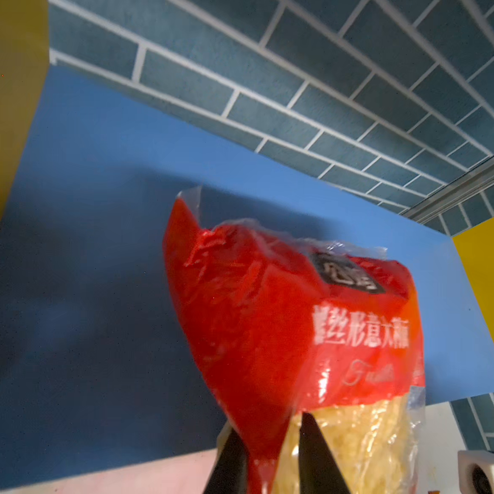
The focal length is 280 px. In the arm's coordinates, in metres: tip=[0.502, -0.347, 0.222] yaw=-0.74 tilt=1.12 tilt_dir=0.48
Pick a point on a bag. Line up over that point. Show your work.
Bag: at (299, 316)
Going straight down, the gripper lands at: (195, 435)
Gap right in the image ≈ -0.001 m
Gap up in the image ≈ 0.030 m
Image right, in the arm's axes = (cos(yaw), sin(yaw)) = (cos(-0.74), sin(-0.74)) = (0.738, -0.674)
Image up, in the arm's axes = (-sin(yaw), cos(yaw)) = (0.674, 0.738)
Move = gap right * image right + gap up * image up = -0.001 * (0.738, -0.674) + 0.030 * (0.674, 0.738) = (0.019, 0.023) m
Goal = tip + move = (0.502, -0.347) + (0.019, 0.023) = (0.521, -0.324) m
Length of the move = sqrt(0.019^2 + 0.023^2) = 0.030 m
Lined up before moving (within 0.02 m)? 0.030 >= 0.02, so no
